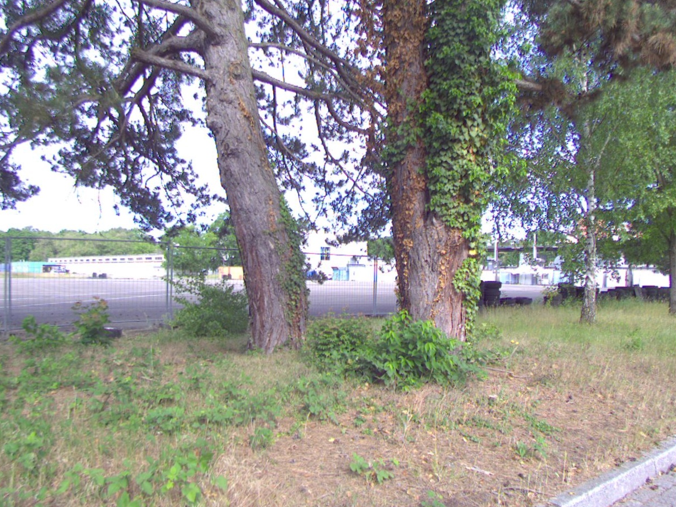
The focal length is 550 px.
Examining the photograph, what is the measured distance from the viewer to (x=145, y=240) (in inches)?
496

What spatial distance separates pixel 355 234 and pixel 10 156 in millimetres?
8153

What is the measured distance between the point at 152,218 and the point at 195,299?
9.62 ft

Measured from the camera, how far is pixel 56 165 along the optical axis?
13.9m

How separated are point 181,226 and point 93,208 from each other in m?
3.43

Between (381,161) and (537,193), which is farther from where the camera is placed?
(537,193)

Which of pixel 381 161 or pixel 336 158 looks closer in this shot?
pixel 381 161

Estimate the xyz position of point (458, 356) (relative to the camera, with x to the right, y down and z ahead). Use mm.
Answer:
(1290, 1072, 5951)

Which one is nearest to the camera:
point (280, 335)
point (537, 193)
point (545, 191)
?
point (280, 335)

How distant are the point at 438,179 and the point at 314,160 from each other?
6.60 meters

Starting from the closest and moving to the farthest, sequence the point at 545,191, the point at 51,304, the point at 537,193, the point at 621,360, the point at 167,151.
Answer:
1. the point at 621,360
2. the point at 167,151
3. the point at 537,193
4. the point at 545,191
5. the point at 51,304

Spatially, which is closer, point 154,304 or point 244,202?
point 244,202

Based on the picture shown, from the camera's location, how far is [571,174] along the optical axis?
1621 centimetres

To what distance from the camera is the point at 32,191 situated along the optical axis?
10.9 m

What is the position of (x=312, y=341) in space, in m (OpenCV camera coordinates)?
(-0.31, 1.01, 6.51)

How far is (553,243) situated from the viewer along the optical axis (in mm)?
16616

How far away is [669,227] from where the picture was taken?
59.9 feet

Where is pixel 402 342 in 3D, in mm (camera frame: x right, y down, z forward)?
(673, 906, 5787)

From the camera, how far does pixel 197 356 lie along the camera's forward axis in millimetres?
7300

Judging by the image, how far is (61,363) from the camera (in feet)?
20.7

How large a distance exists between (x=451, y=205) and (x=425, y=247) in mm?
536

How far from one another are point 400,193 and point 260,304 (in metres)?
2.28

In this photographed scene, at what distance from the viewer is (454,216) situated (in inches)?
242
